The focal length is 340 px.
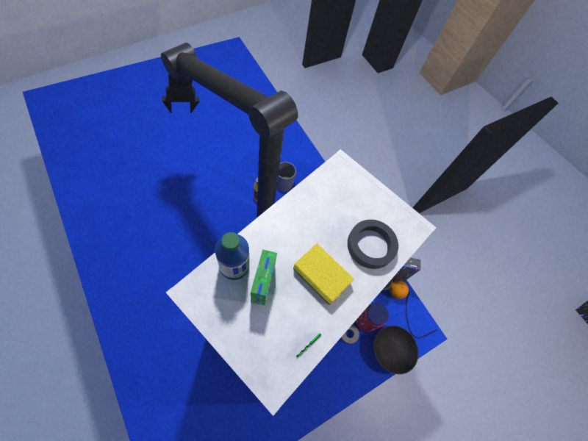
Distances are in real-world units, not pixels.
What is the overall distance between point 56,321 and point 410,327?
188.0 cm

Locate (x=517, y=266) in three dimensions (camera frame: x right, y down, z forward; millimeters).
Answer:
(1554, 320, 2363)

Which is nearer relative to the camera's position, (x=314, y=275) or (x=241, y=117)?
(x=314, y=275)

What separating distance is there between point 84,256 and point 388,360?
1227 millimetres

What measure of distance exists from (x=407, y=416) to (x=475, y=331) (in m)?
0.689

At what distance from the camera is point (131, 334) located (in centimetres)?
121.6

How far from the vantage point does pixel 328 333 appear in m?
0.665

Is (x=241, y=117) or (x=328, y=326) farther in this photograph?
(x=241, y=117)

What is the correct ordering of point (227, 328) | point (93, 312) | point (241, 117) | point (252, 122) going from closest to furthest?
point (227, 328), point (252, 122), point (93, 312), point (241, 117)

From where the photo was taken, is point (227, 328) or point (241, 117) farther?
point (241, 117)

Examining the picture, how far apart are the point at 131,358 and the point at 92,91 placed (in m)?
1.304

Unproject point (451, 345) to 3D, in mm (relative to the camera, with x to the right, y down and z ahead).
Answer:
(964, 762, 2074)

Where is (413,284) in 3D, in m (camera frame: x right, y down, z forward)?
(0.782, 0.421, 2.222)

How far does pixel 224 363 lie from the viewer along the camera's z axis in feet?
3.954

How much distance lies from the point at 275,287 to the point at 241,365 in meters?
0.160

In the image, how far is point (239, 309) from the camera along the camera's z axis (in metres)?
0.667

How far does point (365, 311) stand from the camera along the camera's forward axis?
121.0 cm

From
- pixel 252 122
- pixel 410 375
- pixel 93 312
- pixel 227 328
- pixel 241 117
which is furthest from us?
pixel 410 375

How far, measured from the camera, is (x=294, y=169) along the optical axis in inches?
58.75

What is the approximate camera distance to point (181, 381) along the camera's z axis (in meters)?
1.166

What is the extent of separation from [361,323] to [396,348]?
0.179 meters

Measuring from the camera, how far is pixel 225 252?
59.7 cm

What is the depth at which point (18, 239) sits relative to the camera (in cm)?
207.9
